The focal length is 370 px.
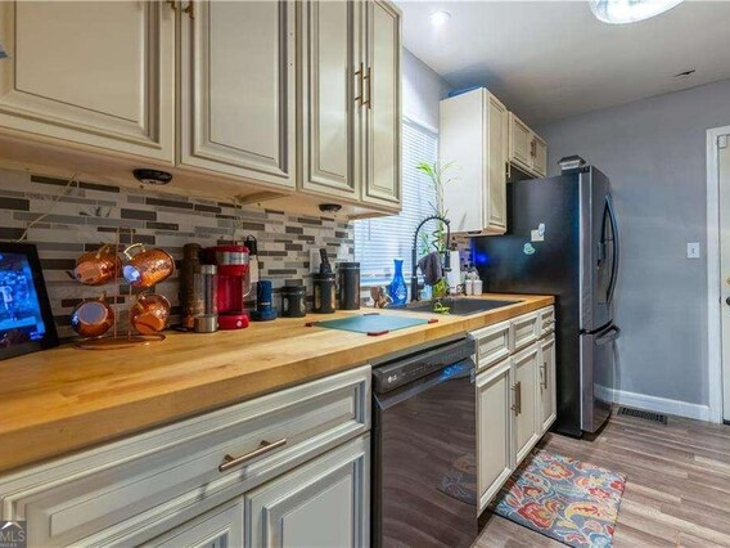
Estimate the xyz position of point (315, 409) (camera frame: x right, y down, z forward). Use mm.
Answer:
(-120, 325, 888)

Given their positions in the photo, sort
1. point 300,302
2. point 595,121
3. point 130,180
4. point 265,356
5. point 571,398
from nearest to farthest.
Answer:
point 265,356 → point 130,180 → point 300,302 → point 571,398 → point 595,121

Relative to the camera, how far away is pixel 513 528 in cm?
165

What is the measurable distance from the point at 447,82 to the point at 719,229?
2.28 m

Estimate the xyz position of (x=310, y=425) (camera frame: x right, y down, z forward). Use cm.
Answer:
(-13, 36, 87)

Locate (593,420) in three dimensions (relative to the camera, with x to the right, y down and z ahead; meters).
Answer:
(1.52, 0.97, 2.51)

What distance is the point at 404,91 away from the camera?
231 centimetres

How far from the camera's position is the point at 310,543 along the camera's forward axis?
0.86 meters

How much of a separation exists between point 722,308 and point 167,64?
3750 millimetres

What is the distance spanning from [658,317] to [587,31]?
88.5 inches

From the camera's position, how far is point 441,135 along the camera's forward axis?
2695 millimetres

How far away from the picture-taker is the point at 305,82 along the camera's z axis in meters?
1.30

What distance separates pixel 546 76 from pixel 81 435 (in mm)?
3187

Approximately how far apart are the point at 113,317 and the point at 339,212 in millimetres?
1020

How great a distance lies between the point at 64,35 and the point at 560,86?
10.1 feet

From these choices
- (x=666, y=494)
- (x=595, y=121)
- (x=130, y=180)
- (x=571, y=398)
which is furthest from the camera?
(x=595, y=121)

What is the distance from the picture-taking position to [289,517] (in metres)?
0.82

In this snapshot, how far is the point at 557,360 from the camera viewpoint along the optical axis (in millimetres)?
2591

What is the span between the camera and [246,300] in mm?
1477

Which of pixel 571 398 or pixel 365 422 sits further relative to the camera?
pixel 571 398

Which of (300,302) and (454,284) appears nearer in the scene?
(300,302)

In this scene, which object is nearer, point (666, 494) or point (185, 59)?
point (185, 59)

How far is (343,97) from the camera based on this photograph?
4.77 feet
